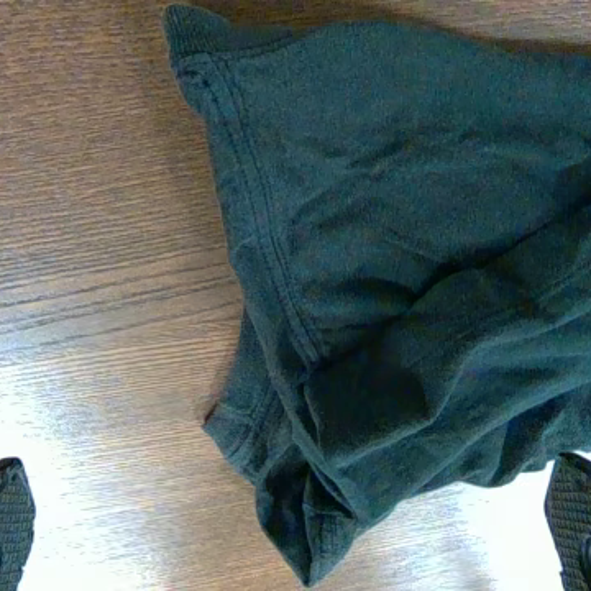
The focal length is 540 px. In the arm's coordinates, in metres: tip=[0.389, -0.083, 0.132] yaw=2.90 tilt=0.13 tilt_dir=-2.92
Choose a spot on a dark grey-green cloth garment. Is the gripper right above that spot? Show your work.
Dark grey-green cloth garment: pixel (527, 273)
Where the gripper would land: (256, 269)
Gap right in the image ≈ 0.102 m
Gap up in the image ≈ -0.001 m
Image right, in the arm's axes = (cos(yaw), sin(yaw)) = (cos(2.90), sin(2.90)) = (-0.971, 0.239)
Image up, in the arm's axes = (-sin(yaw), cos(yaw)) = (-0.239, -0.971)
Move = gap right · image right + gap up · image up = 0.102 · (-0.971, 0.239) + (-0.001) · (-0.239, -0.971) = (-0.099, 0.025) m
Target = tip + move = (0.389, -0.083) + (-0.099, 0.025) = (0.290, -0.058) m
Length of the move = √((-0.099)² + 0.025²) = 0.102 m
Lined up (within 0.02 m)? 0.102 ≥ 0.02, so no
